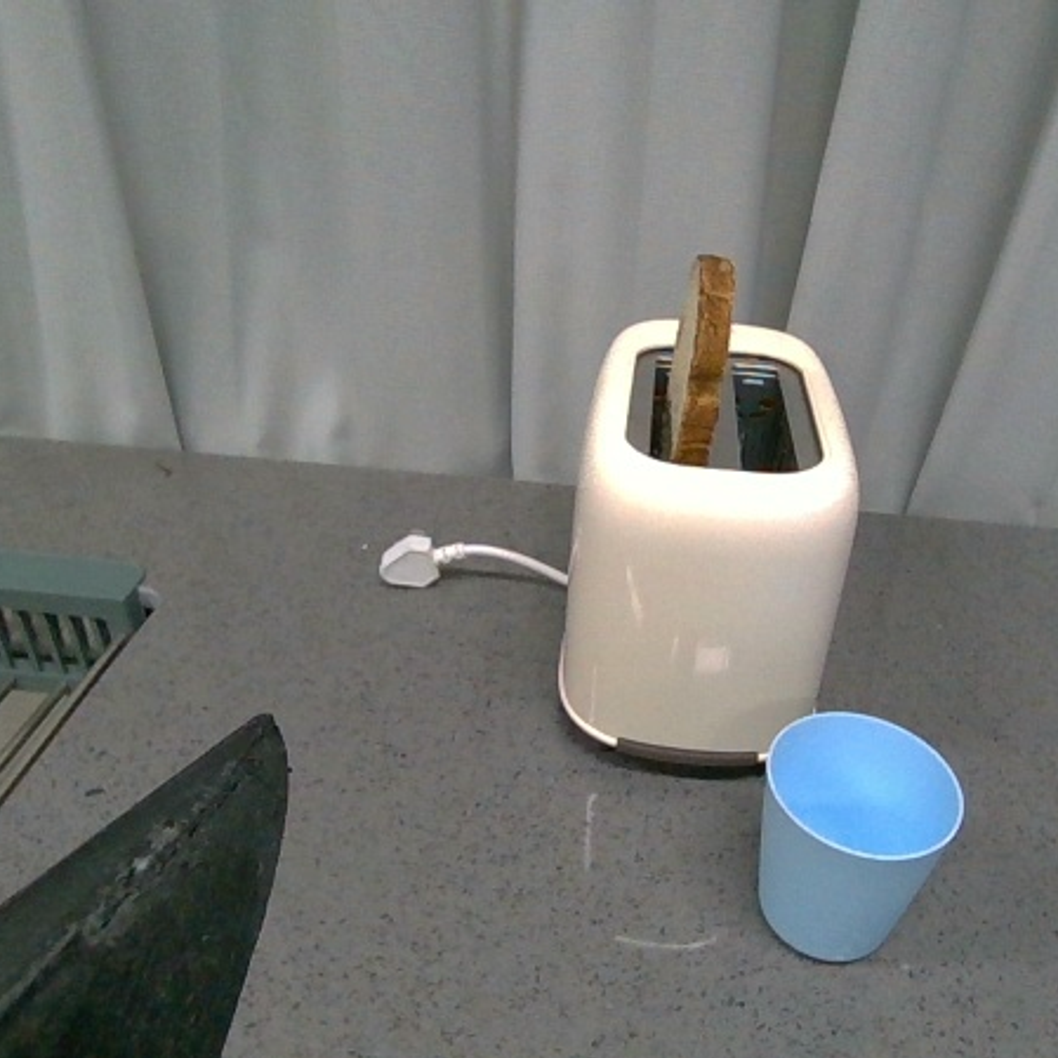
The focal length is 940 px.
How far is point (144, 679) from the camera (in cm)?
52.9
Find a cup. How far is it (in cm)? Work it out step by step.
Pixel: (861, 799)
Edge pixels: (850, 960), (870, 718)
Apparent size = sqrt((870 - 850)**2 + (960 - 718)**2) = 243 px
Actual size ~ 10.1 cm
Depth = focal length * actual size / apparent size = 940 * 10.1 / 243 = 39.1 cm
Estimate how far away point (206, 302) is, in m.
0.699
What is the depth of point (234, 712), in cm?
50.6
